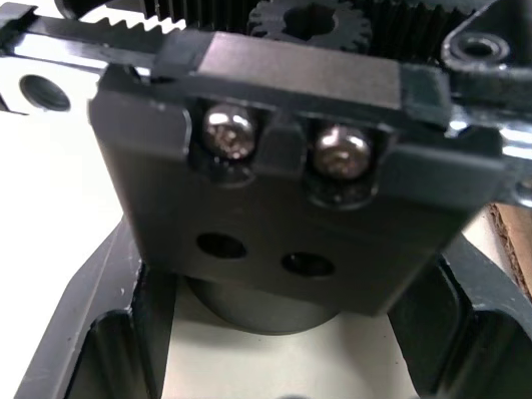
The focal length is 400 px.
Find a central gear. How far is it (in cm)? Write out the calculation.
Pixel: (321, 21)
Opposite edges: (253, 10), (371, 28)
Span in pixels = √((371 − 253)² + (28 − 10)²) = 119 px
Physical span ≈ 1.8 cm
Distance from the camera = focal length × physical span ÷ span in pixels = 400 × 1.8 ÷ 119 = 6.1 cm
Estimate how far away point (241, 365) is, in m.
0.079
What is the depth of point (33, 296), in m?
0.081
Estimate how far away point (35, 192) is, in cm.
10.0
